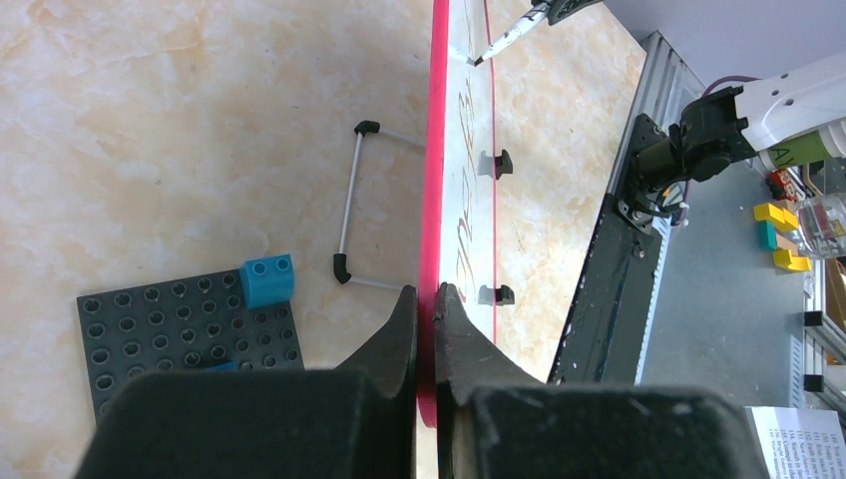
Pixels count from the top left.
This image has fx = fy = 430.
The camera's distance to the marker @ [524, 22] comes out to 0.28 m.
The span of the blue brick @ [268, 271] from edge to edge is 0.03 m.
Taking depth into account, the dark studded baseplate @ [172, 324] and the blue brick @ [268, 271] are 0.07 m apart.
